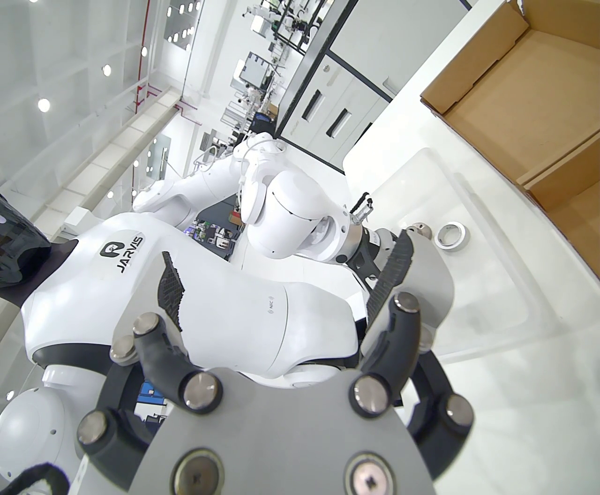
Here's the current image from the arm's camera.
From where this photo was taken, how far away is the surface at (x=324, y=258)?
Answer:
29.1 centimeters
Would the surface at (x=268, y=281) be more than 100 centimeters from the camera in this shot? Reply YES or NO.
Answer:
NO
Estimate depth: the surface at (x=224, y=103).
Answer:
555.1 centimeters
